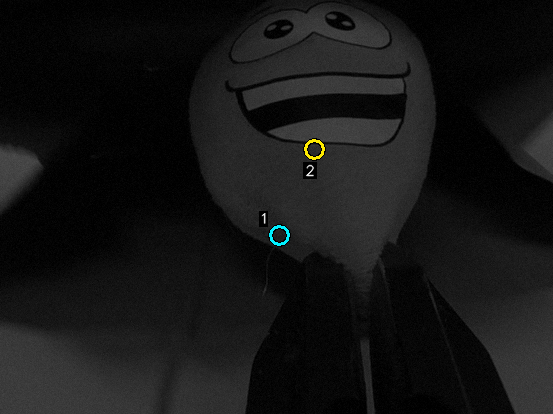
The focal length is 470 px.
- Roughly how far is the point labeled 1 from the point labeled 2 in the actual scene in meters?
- 0.021 meters.
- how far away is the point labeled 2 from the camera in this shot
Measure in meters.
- 0.099 meters.
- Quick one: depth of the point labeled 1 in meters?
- 0.105 meters.
